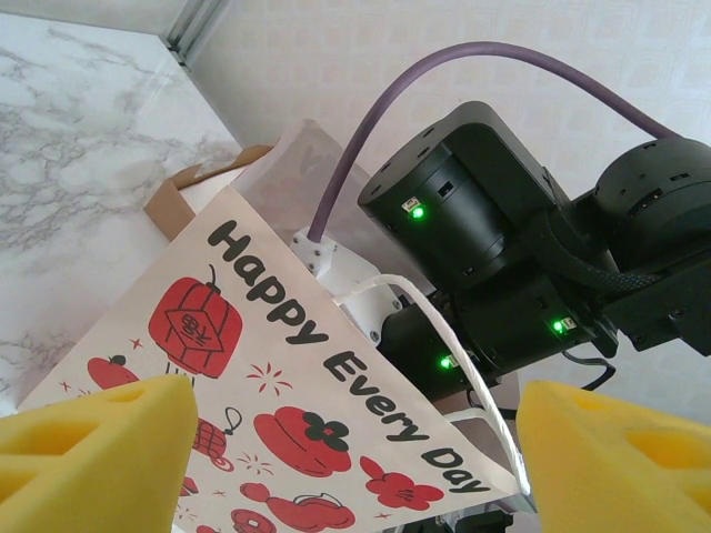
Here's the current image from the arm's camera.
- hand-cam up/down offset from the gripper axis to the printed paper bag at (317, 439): 121 mm down
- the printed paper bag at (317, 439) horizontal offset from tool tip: 22 mm to the left
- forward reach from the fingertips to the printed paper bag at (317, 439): 86 mm
